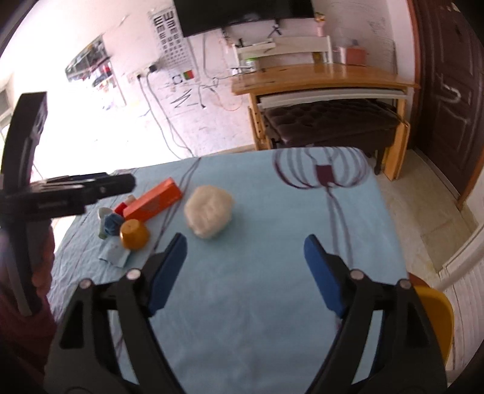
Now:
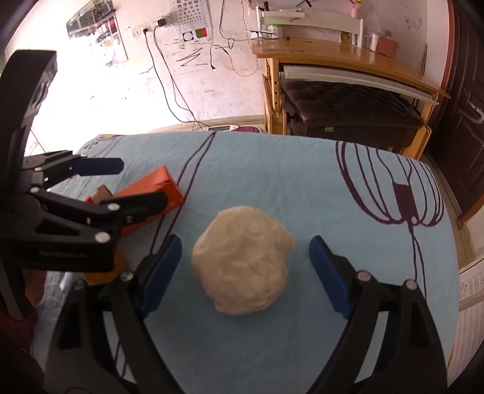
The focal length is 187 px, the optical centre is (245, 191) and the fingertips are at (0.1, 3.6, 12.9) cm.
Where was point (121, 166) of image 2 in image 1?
[134, 179]
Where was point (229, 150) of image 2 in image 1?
[209, 165]
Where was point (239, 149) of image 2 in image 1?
[214, 165]
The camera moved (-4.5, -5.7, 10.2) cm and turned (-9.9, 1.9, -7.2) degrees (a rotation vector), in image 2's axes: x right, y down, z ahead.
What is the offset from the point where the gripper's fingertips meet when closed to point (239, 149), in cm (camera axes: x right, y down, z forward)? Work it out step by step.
In image 1: (214, 165)
Lens distortion: small
Corrected for the turn = (214, 165) rotated by (9.9, -1.9, 7.2) degrees = (212, 126)
Disparity in x = 212 − 239 = -27 px
Pixels from centre = 212 − 245 = -33 px
Depth = (focal length × move right − pixels from centre × move ahead) / disparity = (187 × (-4.5) − (-33) × 10.2) / (-27) = (-841.5 − (-336.6)) / (-27) = -504.9 / (-27) = 18.7 cm
Right of the camera = (x − centre x) × depth / focal length = (239 − 245) × 18.7 / 187 = -0.6 cm
Down from the camera = (y − centre y) × depth / focal length = (149 − 191) × 18.7 / 187 = -4.2 cm
Offset = (right, down, depth) − fingertips = (-0.6, -4.2, 18.7) − (0.1, 3.6, 12.9) = (-0.7, -7.8, 5.8) cm
Between the fingers? no
